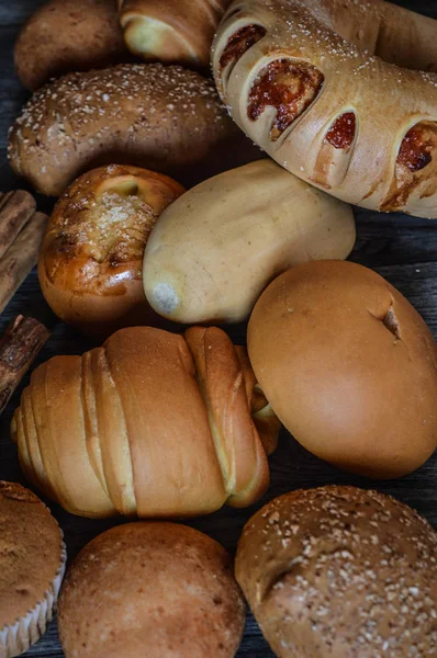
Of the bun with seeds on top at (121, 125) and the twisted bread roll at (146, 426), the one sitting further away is the bun with seeds on top.
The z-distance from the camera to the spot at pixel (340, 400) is 0.44 m.
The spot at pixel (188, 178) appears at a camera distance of 0.57 m.
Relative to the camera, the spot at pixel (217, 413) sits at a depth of 0.45 m.
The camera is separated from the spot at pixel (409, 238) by 0.56 m.
